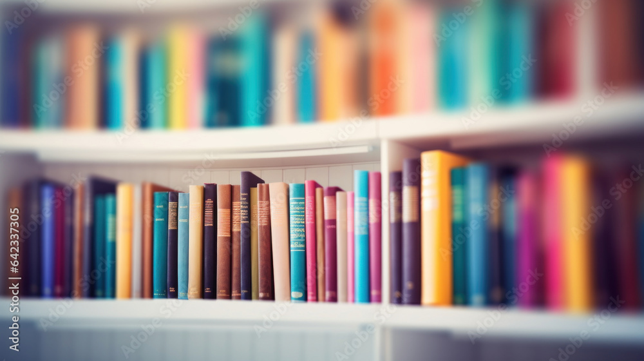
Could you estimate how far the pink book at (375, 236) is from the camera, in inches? about 50.6 inches
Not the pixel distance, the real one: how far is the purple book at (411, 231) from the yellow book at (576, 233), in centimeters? about 25.2 centimeters
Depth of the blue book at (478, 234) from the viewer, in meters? about 1.198 meters
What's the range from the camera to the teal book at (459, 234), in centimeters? about 122.3 centimeters
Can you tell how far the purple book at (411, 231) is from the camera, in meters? about 1.249 meters
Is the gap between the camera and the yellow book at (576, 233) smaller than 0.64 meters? no
